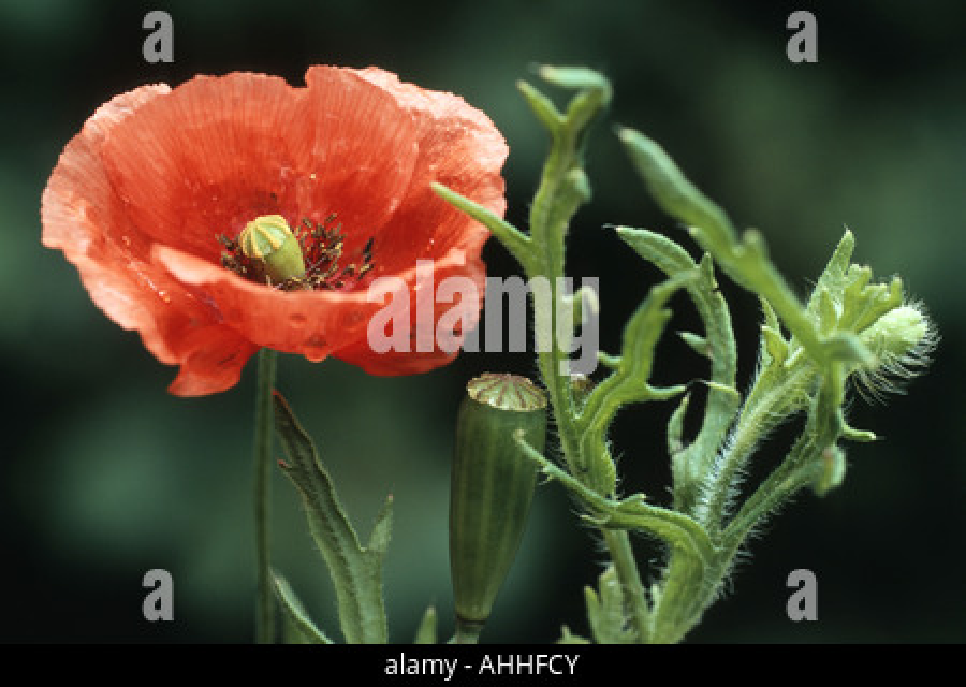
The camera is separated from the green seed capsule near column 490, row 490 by 218 mm.
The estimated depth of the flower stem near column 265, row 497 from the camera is 218 mm.
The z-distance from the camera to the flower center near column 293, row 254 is 238 mm.
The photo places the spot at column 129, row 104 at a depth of 230 mm.
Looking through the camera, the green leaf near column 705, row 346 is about 223 mm away.
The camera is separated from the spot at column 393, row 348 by 223 mm.
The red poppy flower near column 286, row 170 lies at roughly 243 mm from the camera.
